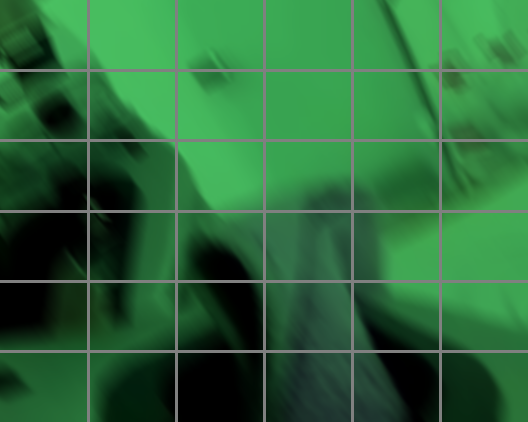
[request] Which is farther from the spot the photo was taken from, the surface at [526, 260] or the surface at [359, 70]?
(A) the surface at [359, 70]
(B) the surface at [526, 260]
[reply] (A)
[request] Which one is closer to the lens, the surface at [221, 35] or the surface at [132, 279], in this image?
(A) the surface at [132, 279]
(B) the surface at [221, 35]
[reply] (A)
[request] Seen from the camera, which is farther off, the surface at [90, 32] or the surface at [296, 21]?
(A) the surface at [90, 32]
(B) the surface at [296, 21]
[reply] (A)
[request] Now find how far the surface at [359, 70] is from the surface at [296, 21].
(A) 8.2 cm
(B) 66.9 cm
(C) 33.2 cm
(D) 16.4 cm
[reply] (C)
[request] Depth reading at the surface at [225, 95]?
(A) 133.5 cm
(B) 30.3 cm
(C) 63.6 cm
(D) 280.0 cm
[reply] (A)
